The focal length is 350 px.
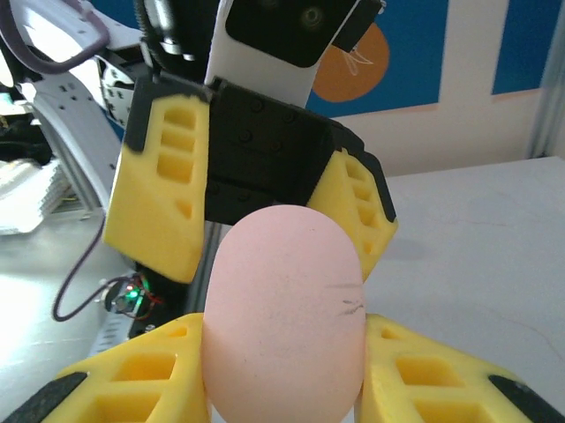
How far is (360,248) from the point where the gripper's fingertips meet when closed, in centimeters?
4.4

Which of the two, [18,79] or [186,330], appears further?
[18,79]

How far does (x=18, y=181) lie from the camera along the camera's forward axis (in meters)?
0.73

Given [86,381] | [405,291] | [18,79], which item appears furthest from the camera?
[405,291]

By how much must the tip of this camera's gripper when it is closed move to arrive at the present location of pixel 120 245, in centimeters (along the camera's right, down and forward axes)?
(-5.0, -2.4, 1.0)

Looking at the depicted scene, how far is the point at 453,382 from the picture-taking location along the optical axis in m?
0.06

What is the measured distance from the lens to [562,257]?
48.6 cm

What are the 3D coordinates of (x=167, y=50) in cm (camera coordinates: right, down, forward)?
(-6.4, -9.0, 19.4)

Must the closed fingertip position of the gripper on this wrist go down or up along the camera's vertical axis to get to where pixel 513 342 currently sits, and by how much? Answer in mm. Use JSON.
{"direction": "down", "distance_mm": 117}

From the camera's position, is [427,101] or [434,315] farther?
[427,101]

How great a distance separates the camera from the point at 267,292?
8.3 cm

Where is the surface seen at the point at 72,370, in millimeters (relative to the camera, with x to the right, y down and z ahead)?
(-39, 30, 64)

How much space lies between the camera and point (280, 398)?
76 mm

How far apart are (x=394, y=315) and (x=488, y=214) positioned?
28.4 cm

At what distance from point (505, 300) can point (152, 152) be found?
1.597ft

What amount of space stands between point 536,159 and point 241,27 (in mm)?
812

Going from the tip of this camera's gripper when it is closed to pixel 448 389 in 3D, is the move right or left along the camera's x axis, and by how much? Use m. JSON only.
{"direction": "right", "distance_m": 0.027}

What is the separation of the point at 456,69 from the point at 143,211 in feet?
2.47

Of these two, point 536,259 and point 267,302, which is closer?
point 267,302

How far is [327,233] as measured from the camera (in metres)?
0.09

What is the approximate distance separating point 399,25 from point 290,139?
602mm

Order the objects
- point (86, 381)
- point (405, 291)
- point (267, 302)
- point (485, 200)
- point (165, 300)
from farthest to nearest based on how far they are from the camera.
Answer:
point (485, 200), point (165, 300), point (405, 291), point (267, 302), point (86, 381)

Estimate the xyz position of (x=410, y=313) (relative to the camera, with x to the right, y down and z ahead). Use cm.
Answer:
(16.9, 13.3, 44.4)

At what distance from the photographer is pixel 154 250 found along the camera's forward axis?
0.331ft

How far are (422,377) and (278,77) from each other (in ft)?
0.42

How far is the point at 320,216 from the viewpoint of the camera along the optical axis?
9.2 cm

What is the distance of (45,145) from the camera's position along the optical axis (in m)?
0.84
